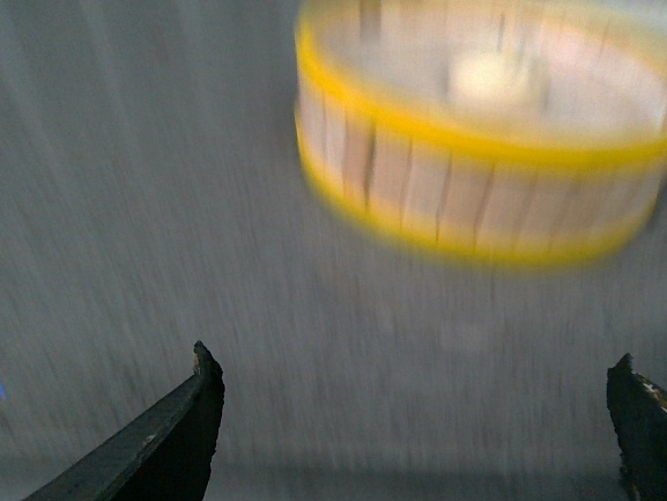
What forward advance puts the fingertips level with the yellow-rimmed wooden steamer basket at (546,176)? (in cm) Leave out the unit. 10.4
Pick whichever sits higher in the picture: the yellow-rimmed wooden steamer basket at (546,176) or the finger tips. the yellow-rimmed wooden steamer basket at (546,176)
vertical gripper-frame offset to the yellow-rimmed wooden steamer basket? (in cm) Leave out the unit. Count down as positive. -1.5
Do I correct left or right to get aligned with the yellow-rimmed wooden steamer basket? right
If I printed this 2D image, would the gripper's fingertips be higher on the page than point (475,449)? yes
